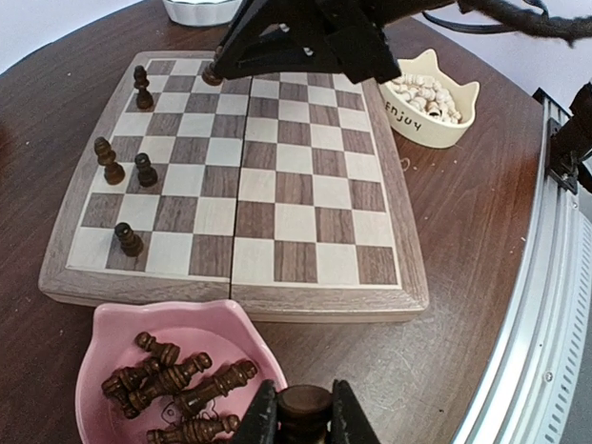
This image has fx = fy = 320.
Q: So how far away from us is point (201, 10) in this picture?
a. 37.2 centimetres
b. 9.0 centimetres
c. 18.3 centimetres
A: a
Q: So how far away from us is point (349, 276) in this picture?
a. 56.9 centimetres
b. 21.7 centimetres
c. 13.4 centimetres
d. 35.1 centimetres
A: b
Q: So how far away from us is point (457, 383) in this picture?
a. 21.1 centimetres
b. 14.8 centimetres
A: a
Q: So how far away from us is point (429, 380) in this picture?
a. 45.1 centimetres
b. 21.0 centimetres
c. 96.7 centimetres
A: b
Q: So how far away from us is point (188, 200) in this picture?
a. 22.6 centimetres
b. 10.8 centimetres
c. 15.6 centimetres
A: a
Q: So how far away from us is point (520, 303) in this picture?
a. 12.3 centimetres
b. 53.5 centimetres
c. 25.6 centimetres
d. 111.6 centimetres
A: c
Q: What distance is point (171, 124) from the camera at?
a. 45.1 centimetres
b. 15.2 centimetres
c. 26.1 centimetres
A: c
